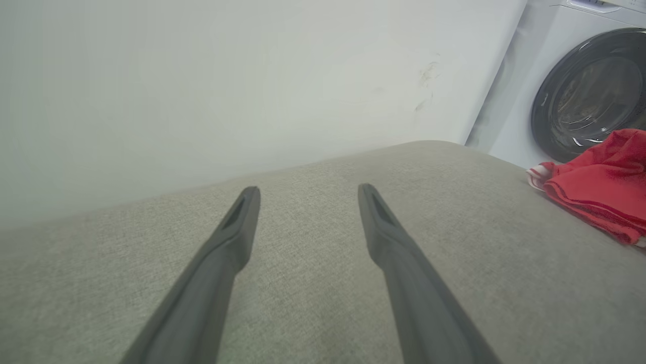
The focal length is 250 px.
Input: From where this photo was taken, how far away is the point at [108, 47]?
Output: 27.6cm
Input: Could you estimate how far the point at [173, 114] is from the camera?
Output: 34.8cm
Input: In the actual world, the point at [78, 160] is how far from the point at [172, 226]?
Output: 22.5cm
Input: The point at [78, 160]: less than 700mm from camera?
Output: Yes
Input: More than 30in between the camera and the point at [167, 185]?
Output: No
